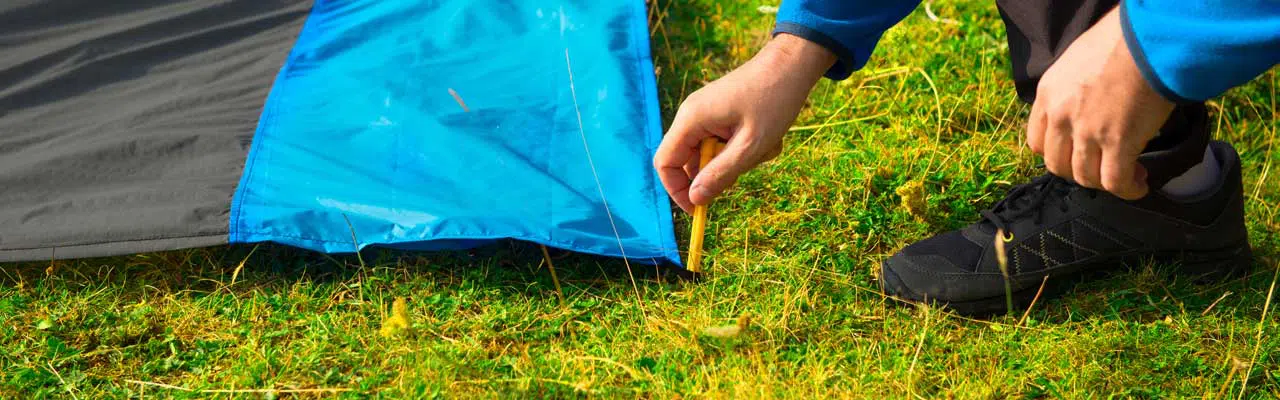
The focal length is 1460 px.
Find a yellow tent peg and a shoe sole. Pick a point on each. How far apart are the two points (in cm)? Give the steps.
Yellow tent peg: pixel (702, 209), depth ≈ 104.5 cm
Shoe sole: pixel (1065, 282), depth ≈ 114.8 cm
Gap across the image ≈ 29.6 cm
Depth gap = 114.8 - 104.5 = 10.3 cm
Total distance = sqrt(gap across the image^2 + depth gap^2) = sqrt(29.6^2 + 10.3^2) = 31.3 cm
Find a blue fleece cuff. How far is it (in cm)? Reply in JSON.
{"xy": [824, 42], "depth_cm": 98.1}
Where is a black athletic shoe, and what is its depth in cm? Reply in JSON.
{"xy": [1073, 241], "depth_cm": 111.6}
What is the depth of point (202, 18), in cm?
137.2
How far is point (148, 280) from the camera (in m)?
1.15
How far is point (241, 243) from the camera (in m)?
1.17
